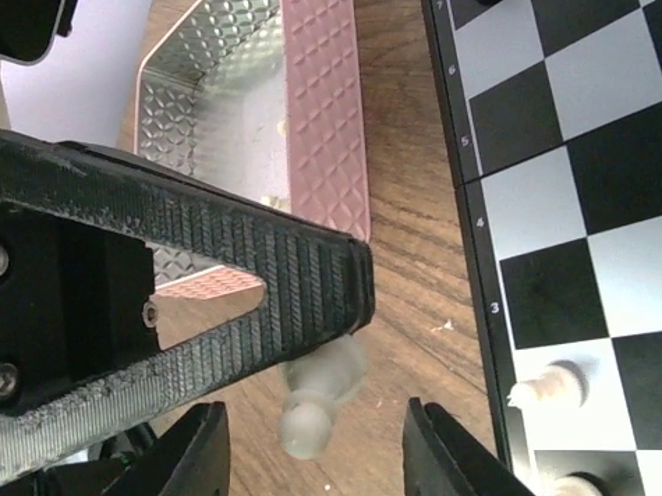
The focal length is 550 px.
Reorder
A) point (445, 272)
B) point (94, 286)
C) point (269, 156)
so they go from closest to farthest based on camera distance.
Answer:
1. point (94, 286)
2. point (445, 272)
3. point (269, 156)

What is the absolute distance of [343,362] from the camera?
9.1 centimetres

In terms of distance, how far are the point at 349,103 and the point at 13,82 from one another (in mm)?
430

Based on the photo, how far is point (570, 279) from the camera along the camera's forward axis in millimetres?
176

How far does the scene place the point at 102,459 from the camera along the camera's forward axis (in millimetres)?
408

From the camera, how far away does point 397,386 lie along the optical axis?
0.801ft

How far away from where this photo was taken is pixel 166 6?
496mm

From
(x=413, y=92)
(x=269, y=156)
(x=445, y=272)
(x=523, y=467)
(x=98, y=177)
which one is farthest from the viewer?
(x=269, y=156)

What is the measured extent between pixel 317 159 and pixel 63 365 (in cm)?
16.5

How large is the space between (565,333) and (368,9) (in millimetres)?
197

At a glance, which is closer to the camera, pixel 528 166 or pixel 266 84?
pixel 528 166

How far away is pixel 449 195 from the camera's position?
9.23 inches

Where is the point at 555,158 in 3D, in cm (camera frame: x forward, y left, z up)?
(18.4, -7.5, 3.0)

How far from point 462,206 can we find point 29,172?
15.8cm

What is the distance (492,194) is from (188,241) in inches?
5.54

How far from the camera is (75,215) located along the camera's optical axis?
0.287 ft

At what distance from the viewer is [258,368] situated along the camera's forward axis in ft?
0.292

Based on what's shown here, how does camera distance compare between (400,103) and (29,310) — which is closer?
(29,310)

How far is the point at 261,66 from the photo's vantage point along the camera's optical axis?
353 mm

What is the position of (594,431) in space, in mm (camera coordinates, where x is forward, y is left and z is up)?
(166, -78, -55)

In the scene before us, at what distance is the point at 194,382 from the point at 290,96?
0.181 metres

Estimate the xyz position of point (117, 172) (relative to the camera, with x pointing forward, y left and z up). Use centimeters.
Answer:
(8.8, 3.5, 1.3)

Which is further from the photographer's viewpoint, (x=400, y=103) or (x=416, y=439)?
(x=400, y=103)
